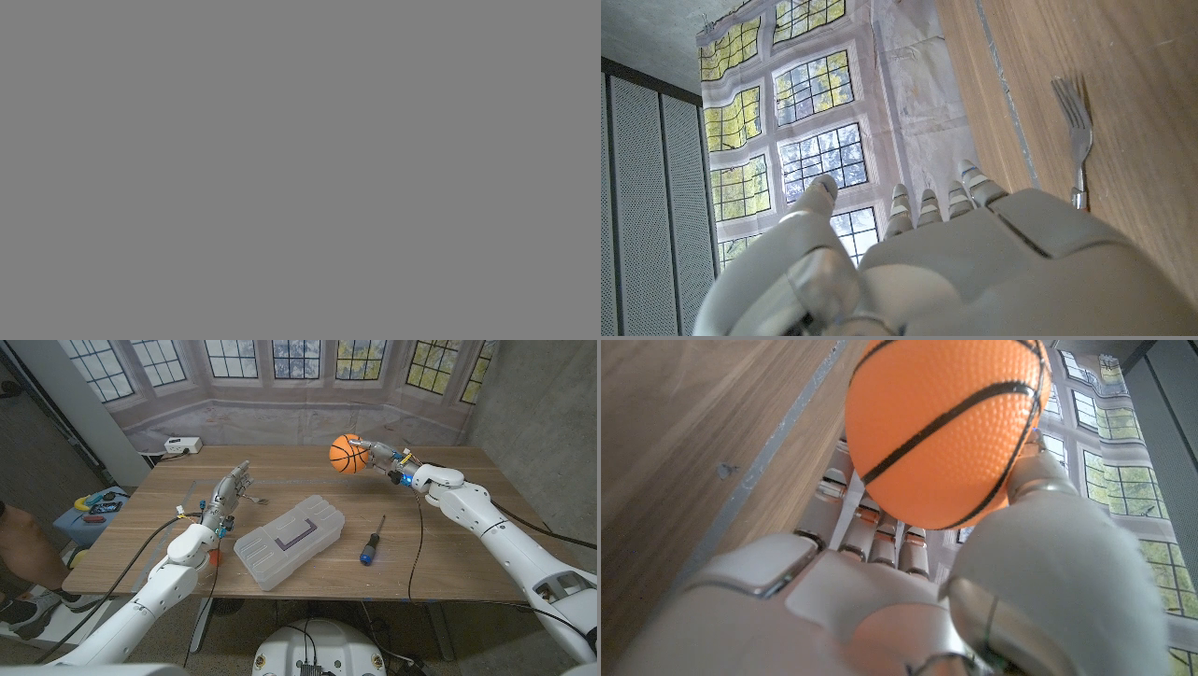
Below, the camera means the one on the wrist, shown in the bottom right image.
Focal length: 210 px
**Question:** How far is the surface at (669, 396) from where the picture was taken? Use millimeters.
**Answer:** 153 mm.

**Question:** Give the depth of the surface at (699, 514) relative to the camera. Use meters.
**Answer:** 0.192 m.

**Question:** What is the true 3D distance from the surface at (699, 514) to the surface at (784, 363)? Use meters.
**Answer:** 0.184 m.

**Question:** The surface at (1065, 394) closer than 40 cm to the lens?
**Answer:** No.

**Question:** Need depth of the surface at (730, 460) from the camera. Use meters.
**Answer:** 0.209 m.

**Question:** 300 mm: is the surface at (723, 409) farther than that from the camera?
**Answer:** No.

